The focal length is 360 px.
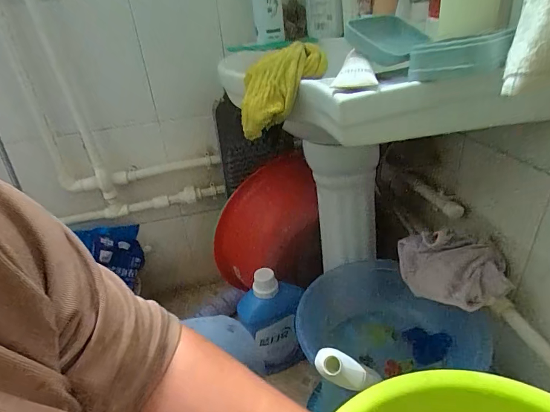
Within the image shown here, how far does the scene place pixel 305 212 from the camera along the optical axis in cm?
86.5

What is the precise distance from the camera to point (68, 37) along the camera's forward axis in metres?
0.83

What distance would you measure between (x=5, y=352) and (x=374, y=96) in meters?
0.39

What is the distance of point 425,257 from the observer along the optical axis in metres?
0.67

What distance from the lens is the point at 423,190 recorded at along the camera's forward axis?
2.552 ft

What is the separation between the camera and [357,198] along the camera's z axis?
0.78 meters

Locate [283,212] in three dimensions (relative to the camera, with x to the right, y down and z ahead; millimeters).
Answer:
(21, 15, 890)

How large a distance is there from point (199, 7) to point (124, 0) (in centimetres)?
18.2

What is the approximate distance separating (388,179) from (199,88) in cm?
52.3

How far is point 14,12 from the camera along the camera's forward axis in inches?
29.99

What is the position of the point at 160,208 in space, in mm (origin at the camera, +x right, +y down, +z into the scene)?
(-330, 8, 1049)

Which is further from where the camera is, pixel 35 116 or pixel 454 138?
pixel 35 116

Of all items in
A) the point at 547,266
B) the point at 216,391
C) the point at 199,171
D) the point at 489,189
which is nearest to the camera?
the point at 216,391

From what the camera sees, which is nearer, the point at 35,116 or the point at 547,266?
the point at 547,266

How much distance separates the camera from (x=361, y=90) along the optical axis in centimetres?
41.1

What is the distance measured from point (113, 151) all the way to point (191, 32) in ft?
1.28

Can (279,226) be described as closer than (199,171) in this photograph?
Yes

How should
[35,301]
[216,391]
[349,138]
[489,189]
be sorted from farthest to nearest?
[489,189] > [349,138] > [216,391] > [35,301]

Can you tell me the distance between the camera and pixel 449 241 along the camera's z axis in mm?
655

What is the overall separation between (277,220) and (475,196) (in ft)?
1.43

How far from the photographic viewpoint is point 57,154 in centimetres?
90.4

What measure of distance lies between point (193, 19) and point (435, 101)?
76.7 centimetres

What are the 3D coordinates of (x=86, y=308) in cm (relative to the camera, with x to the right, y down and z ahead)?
(-13.0, 7.1, 25.2)
